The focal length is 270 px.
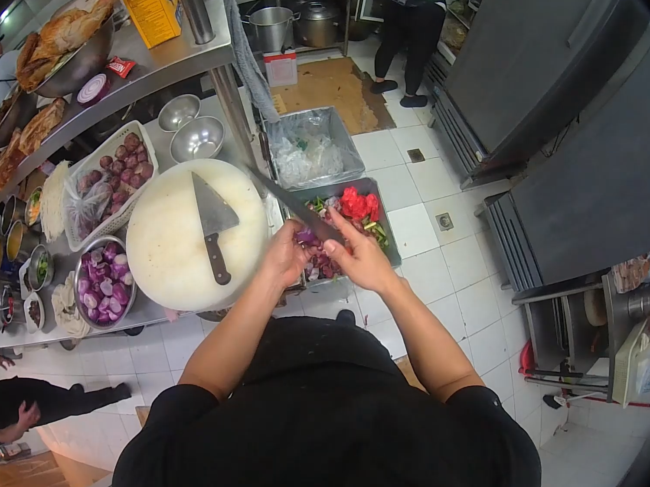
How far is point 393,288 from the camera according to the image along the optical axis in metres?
0.424

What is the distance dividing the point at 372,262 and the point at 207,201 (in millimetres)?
385

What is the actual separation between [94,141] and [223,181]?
1667 mm

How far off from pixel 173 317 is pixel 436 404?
619mm

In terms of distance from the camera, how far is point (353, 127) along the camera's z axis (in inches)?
68.66

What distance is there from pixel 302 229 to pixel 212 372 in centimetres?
28.3

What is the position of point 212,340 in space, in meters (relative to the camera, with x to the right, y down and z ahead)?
(-0.175, 0.155, 0.376)

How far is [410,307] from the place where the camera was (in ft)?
1.363

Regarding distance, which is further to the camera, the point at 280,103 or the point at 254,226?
the point at 280,103

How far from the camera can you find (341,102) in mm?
1841

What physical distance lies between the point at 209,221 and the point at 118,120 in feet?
4.598

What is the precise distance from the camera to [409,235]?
5.140 ft

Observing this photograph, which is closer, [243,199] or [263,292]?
[263,292]

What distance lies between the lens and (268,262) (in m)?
0.445

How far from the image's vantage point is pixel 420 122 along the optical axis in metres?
1.793

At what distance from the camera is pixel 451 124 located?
4.691 ft

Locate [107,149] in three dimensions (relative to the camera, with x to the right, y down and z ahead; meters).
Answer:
(-0.700, -0.307, 0.611)

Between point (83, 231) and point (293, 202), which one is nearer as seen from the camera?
point (293, 202)

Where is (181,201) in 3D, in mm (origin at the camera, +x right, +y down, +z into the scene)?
(-333, -97, 555)

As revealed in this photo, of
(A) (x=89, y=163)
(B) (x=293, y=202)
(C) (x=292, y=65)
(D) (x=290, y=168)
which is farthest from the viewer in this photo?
(C) (x=292, y=65)

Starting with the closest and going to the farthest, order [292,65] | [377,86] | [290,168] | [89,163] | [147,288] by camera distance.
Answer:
[147,288]
[89,163]
[290,168]
[292,65]
[377,86]

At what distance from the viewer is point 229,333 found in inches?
15.17

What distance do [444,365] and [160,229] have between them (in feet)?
2.100
